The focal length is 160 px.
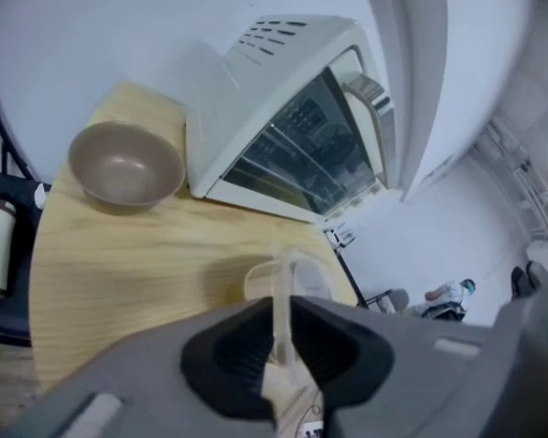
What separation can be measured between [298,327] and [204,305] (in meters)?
0.105

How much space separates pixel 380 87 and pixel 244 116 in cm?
13.6

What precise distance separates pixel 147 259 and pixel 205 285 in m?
0.066

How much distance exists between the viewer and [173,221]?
6.77 inches

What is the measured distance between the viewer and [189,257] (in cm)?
16.6

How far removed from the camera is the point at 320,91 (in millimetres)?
139

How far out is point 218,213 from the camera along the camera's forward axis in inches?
9.40

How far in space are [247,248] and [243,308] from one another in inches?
6.24

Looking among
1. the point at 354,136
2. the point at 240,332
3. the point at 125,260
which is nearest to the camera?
the point at 240,332

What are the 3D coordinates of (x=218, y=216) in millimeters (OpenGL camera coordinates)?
(-83, 4, -235)

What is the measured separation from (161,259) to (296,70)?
0.720 feet

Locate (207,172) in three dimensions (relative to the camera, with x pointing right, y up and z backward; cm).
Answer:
(-7.9, 5.6, -18.2)

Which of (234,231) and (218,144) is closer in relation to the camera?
(218,144)

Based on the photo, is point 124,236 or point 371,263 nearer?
point 124,236

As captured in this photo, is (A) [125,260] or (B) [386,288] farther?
(B) [386,288]

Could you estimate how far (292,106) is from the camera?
0.147 m

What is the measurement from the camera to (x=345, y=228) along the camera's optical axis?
2.156m

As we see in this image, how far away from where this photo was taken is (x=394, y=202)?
6.931ft

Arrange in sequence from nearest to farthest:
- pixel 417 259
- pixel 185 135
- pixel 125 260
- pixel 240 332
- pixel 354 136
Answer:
pixel 240 332, pixel 125 260, pixel 354 136, pixel 185 135, pixel 417 259

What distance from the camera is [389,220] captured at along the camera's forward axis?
2383mm

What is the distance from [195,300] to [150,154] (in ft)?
0.583

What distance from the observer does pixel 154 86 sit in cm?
26.0

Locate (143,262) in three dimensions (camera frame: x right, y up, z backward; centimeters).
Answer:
(-12.1, -4.1, -12.4)
